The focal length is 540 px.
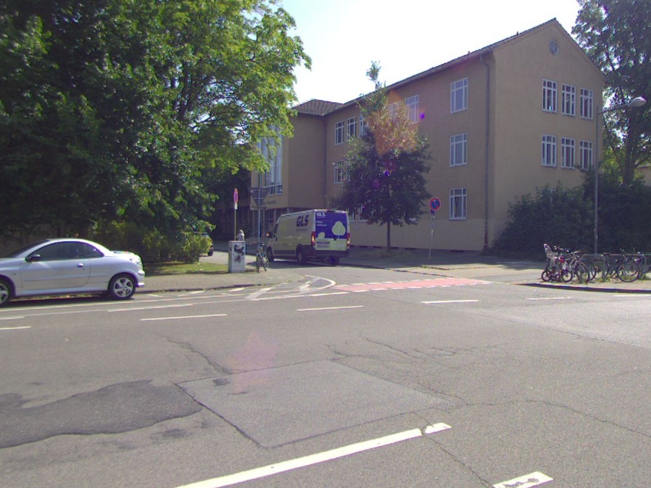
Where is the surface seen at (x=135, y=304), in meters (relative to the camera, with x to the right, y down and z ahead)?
(-3.72, 1.13, 10.73)

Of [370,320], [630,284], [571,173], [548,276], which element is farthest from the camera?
[571,173]

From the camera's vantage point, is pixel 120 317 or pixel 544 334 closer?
pixel 544 334

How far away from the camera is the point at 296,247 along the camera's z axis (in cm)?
2583

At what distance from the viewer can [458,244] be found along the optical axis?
35955 millimetres

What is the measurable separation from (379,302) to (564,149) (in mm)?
30967

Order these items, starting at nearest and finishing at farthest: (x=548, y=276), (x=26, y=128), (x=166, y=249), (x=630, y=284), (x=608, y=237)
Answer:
(x=26, y=128) → (x=630, y=284) → (x=548, y=276) → (x=166, y=249) → (x=608, y=237)

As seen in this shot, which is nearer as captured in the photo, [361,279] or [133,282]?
[133,282]

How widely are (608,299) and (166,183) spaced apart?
13.5m

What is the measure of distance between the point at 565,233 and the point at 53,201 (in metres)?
24.1

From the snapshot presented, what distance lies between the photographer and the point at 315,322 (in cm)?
837

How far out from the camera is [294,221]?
2619 centimetres

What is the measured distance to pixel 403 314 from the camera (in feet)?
30.8

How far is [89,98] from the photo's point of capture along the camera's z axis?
15.0 meters

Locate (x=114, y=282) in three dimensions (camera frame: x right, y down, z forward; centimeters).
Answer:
(-474, 81, 1229)

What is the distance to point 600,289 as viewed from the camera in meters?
14.5

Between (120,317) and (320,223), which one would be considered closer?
(120,317)

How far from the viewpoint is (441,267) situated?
22025 millimetres

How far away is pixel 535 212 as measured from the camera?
97.8 feet

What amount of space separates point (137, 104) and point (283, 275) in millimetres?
6705

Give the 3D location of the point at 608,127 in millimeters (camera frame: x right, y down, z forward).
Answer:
(23026, -9151, 42411)

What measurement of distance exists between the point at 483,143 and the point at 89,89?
25.0 metres

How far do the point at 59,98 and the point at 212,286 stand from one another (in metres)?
6.15
